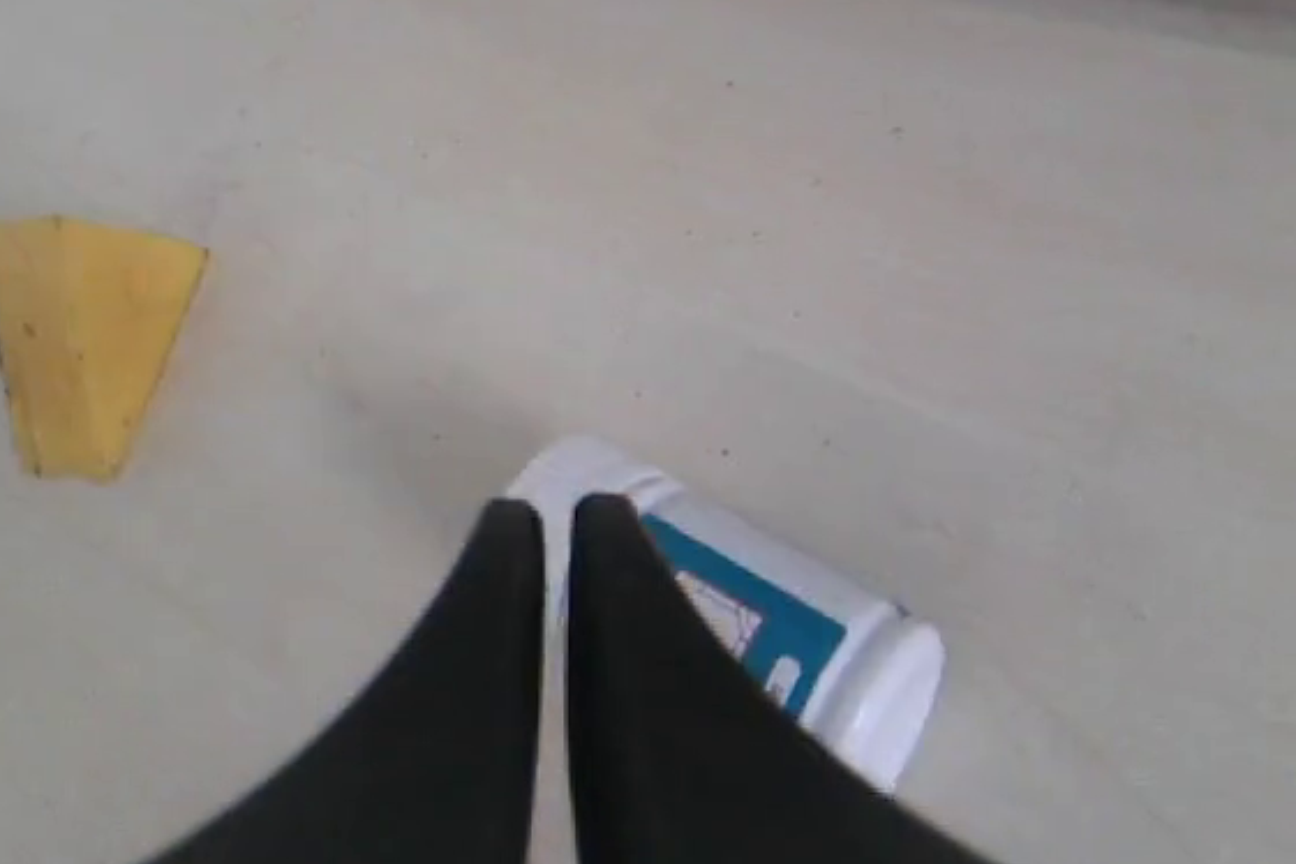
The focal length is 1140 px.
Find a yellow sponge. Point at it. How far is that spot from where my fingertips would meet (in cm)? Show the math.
Where the fingertips would meet: pixel (555, 575), depth ≈ 12.0 cm
Yellow sponge: pixel (88, 299), depth ≈ 28.9 cm
Ahead = object depth - fingertip depth = 28.9 - 12.0 = 16.9 cm
Right of the fingertips ≈ -11.8 cm
Down from the fingertips ≈ -2.5 cm
Total distance = √(ahead² + right² + down²) = √(16.9² + (-11.8)² + (-2.5)²) = 20.8 cm
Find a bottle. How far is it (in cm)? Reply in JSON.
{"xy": [837, 654], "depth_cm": 16.3}
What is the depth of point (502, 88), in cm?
29.8
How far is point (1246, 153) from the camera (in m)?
0.207
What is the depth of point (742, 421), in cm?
22.2
